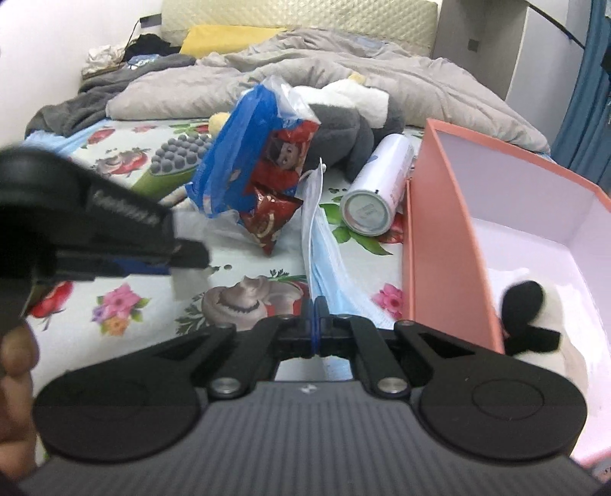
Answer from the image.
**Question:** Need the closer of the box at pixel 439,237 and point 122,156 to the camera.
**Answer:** The box at pixel 439,237

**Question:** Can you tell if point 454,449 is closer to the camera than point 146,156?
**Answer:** Yep

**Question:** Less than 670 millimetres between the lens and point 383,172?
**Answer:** Yep

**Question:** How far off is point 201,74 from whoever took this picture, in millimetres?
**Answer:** 600 millimetres

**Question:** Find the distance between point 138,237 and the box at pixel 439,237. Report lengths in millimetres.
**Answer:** 175 millimetres

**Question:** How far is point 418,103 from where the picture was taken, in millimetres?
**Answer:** 552 millimetres

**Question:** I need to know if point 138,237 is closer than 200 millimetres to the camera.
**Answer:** Yep

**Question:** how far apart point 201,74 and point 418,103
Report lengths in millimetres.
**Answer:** 533 millimetres

